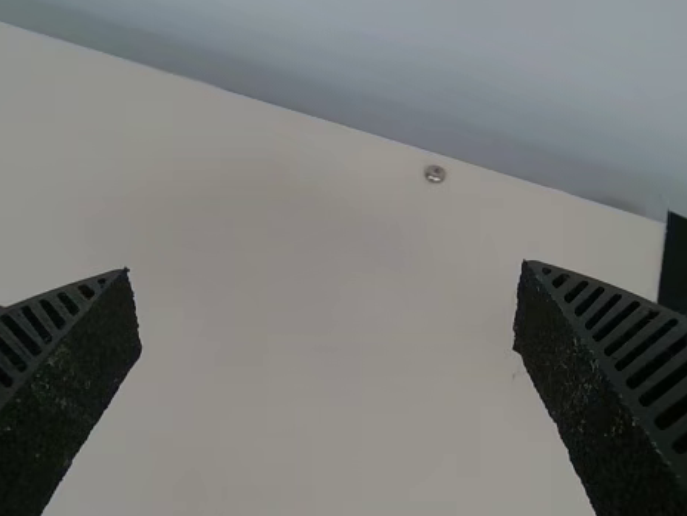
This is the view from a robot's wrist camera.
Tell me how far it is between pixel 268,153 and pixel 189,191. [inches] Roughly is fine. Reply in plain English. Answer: About 2 inches apart.
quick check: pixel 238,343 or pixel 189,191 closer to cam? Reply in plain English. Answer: Looks like pixel 238,343.
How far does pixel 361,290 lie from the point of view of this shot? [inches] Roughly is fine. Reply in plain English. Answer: The camera is 14 inches from pixel 361,290.
